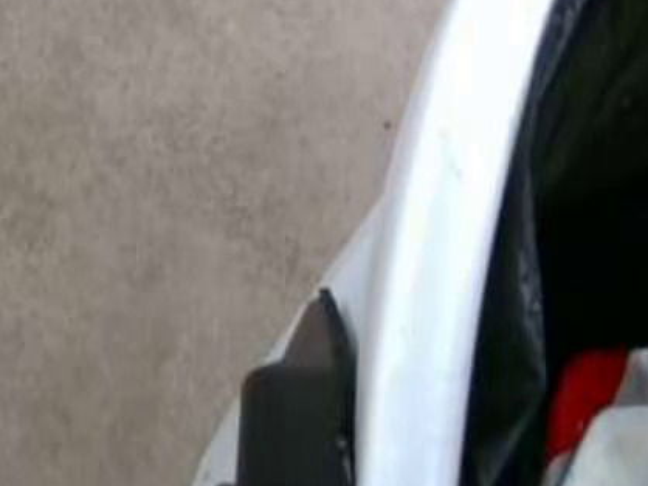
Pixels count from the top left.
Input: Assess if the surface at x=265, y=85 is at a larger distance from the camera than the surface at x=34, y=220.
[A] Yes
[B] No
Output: [A]
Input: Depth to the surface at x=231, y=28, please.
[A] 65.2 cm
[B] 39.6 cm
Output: [A]
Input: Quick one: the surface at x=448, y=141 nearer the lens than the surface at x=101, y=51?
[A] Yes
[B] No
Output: [A]
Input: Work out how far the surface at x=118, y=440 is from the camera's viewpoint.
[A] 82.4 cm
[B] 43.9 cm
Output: [B]
